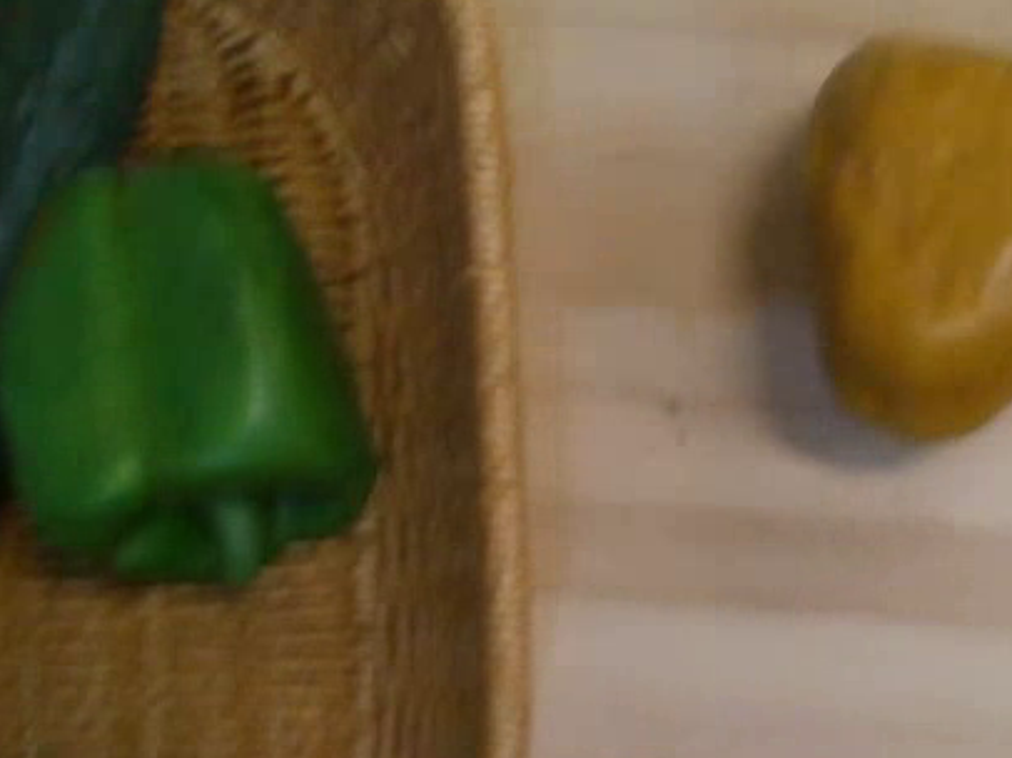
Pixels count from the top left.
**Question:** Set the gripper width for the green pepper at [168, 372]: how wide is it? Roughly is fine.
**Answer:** 0.07 m.

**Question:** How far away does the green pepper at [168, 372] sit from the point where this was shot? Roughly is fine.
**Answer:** 0.30 m.

